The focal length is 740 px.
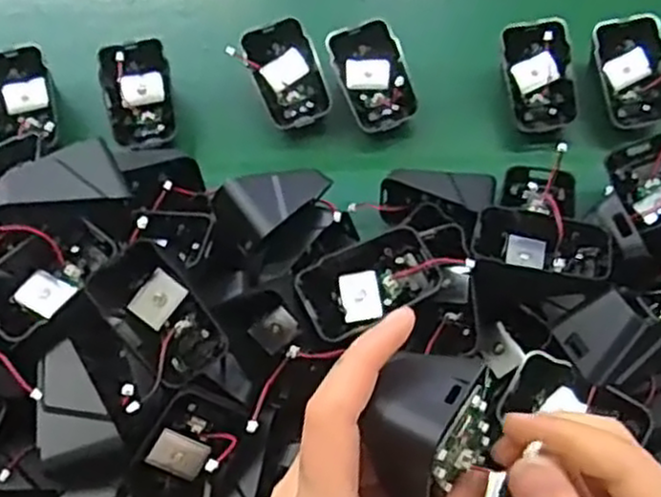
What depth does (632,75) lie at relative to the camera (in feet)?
1.58

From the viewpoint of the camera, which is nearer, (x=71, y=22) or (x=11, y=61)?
(x=11, y=61)

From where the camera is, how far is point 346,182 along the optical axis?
18.84 inches

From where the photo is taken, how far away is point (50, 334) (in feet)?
1.22

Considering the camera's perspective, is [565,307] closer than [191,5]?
Yes

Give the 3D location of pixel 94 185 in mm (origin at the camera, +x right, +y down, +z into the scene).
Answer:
(-124, -32, 397)

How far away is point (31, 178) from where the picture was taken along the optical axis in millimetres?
395

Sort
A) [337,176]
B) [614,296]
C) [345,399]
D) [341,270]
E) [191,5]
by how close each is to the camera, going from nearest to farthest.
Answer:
[345,399]
[614,296]
[341,270]
[337,176]
[191,5]

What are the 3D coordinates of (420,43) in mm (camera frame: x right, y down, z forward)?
(97, -218, 799)

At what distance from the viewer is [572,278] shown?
373 mm

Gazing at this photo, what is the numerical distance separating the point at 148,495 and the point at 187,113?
262 mm

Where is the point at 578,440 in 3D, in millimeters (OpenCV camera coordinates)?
(84, 65, 243)

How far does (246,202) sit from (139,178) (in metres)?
0.09

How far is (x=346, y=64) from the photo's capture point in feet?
1.64

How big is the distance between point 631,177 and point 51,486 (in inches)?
14.17

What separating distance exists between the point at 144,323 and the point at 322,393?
16.1cm

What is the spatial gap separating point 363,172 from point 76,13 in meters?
0.26

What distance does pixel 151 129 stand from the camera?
1.666 feet

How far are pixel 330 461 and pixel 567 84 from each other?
33.7cm

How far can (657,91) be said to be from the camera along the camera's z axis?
1.555ft

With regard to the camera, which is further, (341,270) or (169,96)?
(169,96)

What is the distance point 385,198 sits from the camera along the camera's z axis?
451mm

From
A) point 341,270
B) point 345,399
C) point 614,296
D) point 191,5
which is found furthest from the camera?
point 191,5
